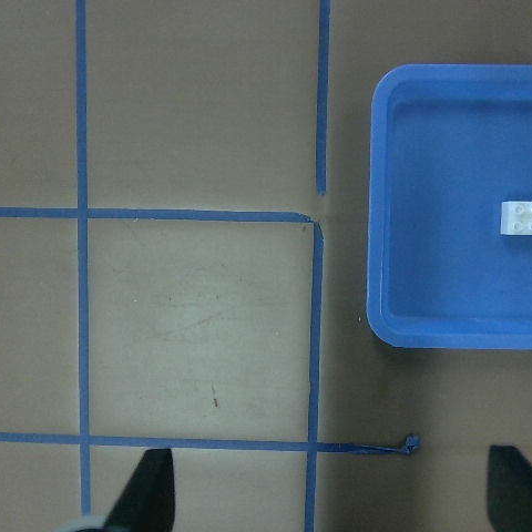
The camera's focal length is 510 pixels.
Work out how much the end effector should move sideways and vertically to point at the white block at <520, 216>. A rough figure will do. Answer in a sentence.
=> Shift it 20 cm right and 7 cm up.
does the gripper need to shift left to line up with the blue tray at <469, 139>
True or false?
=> False.
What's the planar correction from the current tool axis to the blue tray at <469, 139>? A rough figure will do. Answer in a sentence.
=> It's 16 cm right and 14 cm up in the gripper's frame.
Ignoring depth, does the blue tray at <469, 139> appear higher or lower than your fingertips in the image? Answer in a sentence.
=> The blue tray at <469, 139> is higher in the image.
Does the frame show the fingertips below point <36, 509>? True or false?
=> False.
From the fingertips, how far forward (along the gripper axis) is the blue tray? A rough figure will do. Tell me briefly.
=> 37 cm more.
